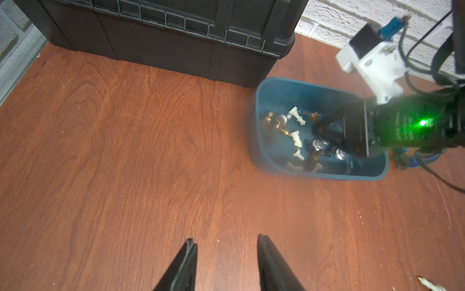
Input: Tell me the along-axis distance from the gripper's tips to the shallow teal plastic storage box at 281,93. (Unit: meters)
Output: 0.269
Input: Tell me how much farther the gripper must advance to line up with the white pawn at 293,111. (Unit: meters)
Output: 0.274
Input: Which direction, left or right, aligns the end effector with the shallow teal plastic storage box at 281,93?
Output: right
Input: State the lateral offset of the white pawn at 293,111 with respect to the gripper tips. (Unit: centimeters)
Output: right by 13.4
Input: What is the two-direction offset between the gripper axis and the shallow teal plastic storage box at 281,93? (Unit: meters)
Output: right by 0.103; up by 0.032
